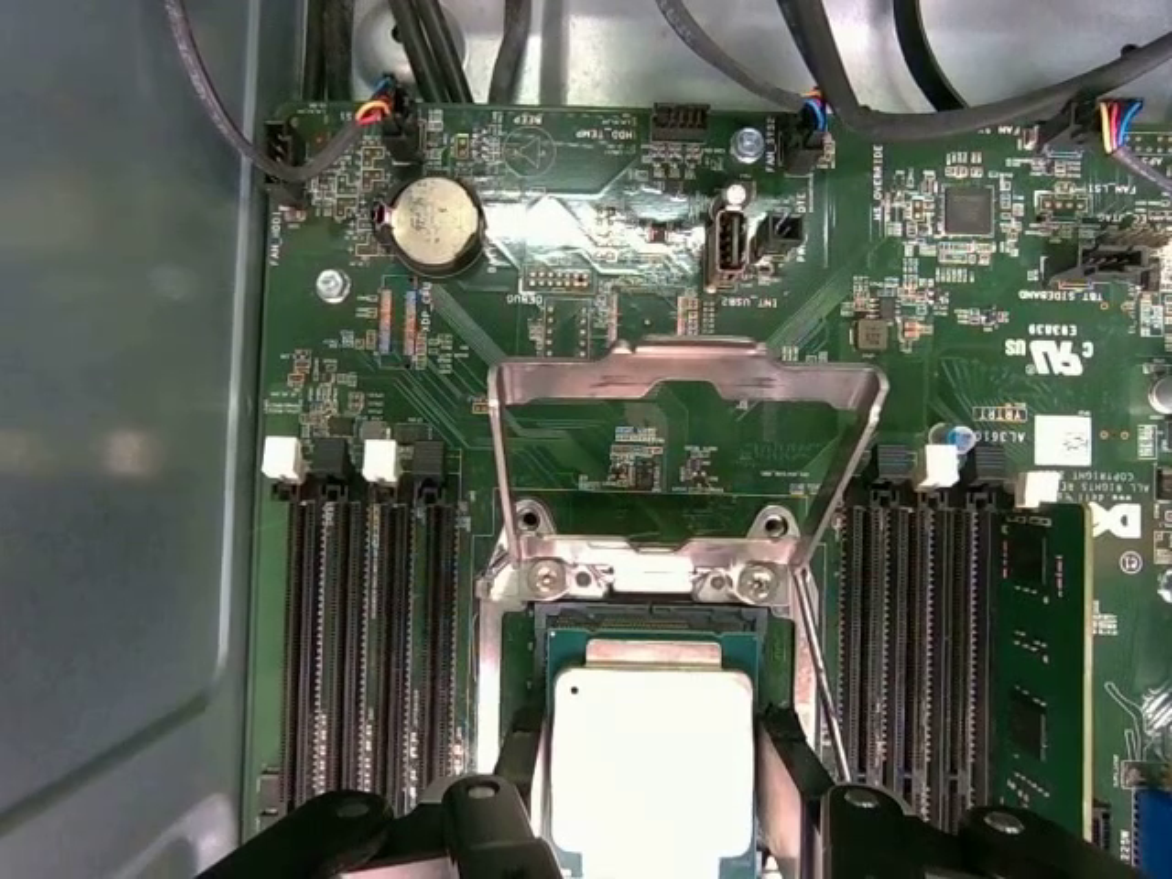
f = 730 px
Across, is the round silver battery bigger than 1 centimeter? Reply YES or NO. YES
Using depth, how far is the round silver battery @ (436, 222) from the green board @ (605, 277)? around 4.0 centimeters
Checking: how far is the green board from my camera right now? around 16.6 centimeters
